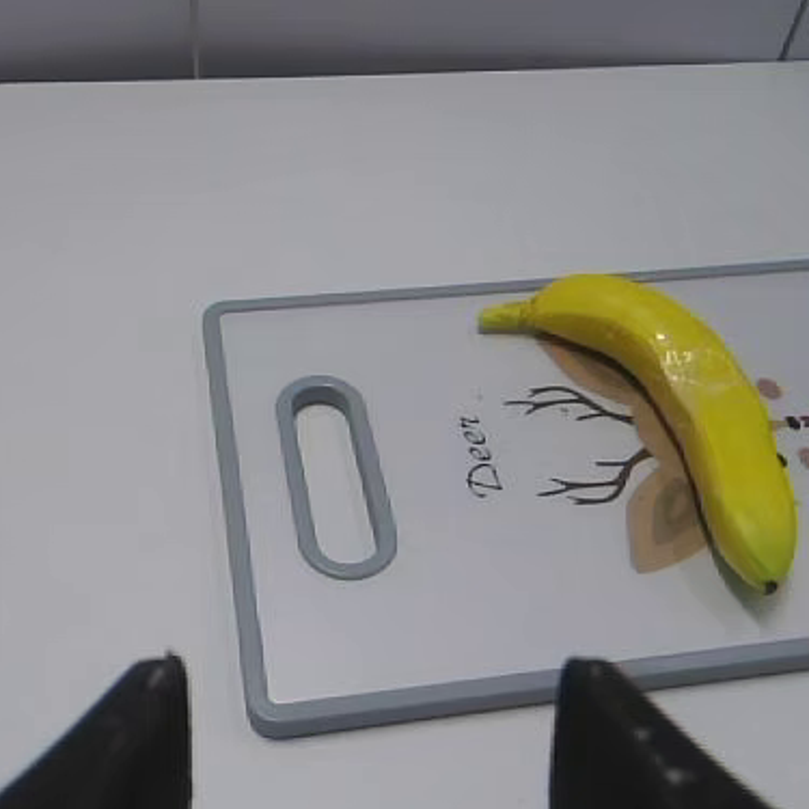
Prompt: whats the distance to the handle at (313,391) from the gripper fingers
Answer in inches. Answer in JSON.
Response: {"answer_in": 14.3}

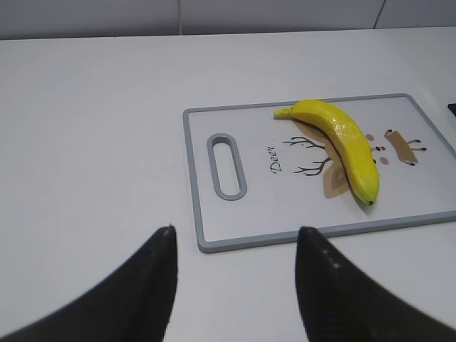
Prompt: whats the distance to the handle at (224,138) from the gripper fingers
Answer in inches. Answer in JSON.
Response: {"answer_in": 14.3}

